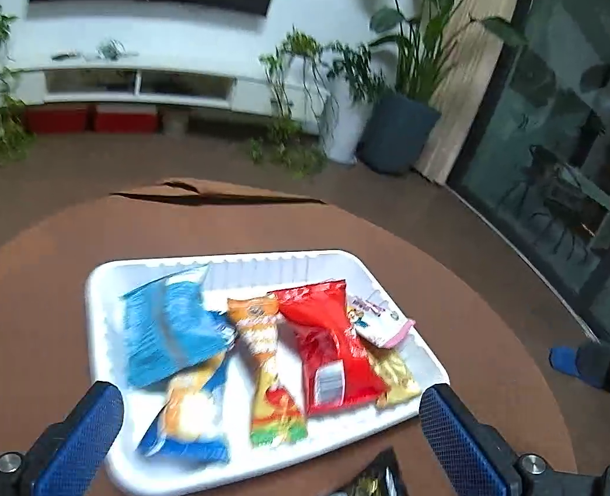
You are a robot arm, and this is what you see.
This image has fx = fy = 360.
- Give the 3D distance separating the orange-and-green pouch near (271, 377) and the blue crinkled bag near (166, 333). No need to be exact. Spell it out.
- eight centimetres
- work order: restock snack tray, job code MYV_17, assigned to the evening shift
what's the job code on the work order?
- MYV_17
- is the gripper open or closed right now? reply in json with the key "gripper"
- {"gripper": "open"}
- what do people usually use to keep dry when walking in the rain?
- an umbrella or raincoat
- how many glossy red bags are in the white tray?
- there is one glossy red bag in the tray.
- how far away is the glossy red bag near (329, 353) from the camera in this shot
No need to be exact. Spell it out.
- twenty-seven centimetres
- Distance of the blue crinkled bag near (166, 333) from camera < 40 centimetres? (Y/N)
- Y
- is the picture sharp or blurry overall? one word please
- blurry
